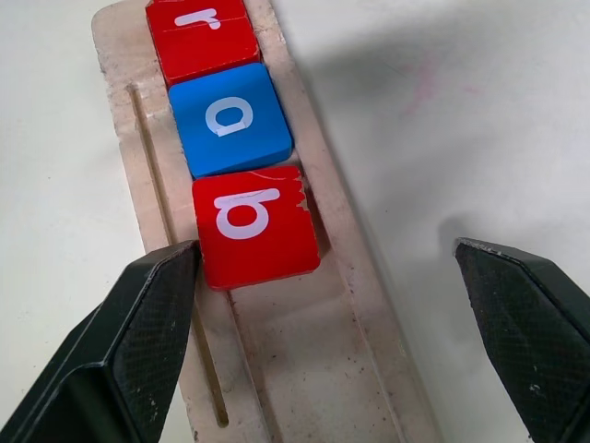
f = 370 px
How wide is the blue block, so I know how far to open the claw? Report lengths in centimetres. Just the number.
3.3
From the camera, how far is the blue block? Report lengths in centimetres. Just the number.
11.5
